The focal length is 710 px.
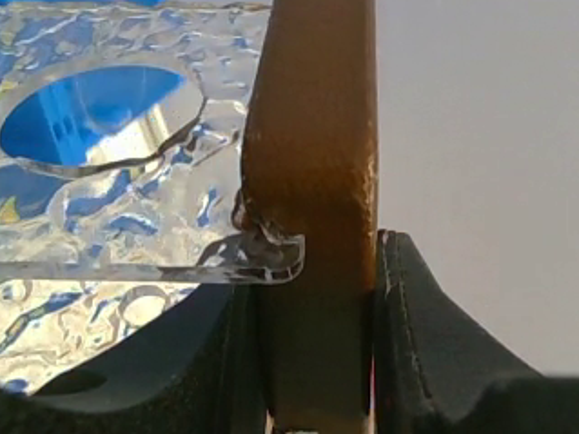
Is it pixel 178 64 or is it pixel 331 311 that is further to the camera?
pixel 178 64

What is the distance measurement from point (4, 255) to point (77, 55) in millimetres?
50

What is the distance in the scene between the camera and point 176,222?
102 mm

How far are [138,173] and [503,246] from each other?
677 millimetres

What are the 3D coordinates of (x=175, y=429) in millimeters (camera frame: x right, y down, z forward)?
(-10, 19, 68)

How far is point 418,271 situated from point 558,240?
644 mm

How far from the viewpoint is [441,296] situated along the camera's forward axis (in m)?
0.104

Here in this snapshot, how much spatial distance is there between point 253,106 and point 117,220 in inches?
0.98

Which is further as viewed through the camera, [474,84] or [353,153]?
[474,84]

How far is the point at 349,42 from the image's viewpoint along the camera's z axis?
114 mm

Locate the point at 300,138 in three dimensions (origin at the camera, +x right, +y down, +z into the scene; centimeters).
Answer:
(0.2, -1.1, 9.6)

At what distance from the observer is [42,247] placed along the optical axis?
0.102 m

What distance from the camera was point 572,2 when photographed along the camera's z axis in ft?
1.762

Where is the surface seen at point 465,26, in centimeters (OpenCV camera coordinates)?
(15.0, -16.2, 58.4)

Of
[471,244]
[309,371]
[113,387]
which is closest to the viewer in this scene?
[113,387]

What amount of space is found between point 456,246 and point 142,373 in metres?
0.709

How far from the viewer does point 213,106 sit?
0.119m

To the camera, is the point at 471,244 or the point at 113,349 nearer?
the point at 113,349

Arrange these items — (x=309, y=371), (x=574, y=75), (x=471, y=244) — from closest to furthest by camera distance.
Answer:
1. (x=309, y=371)
2. (x=574, y=75)
3. (x=471, y=244)

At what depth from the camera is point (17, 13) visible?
14.6cm

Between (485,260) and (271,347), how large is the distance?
0.683 metres

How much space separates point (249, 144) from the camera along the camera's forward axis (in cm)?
9.7

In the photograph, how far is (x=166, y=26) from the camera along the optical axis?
0.454 feet
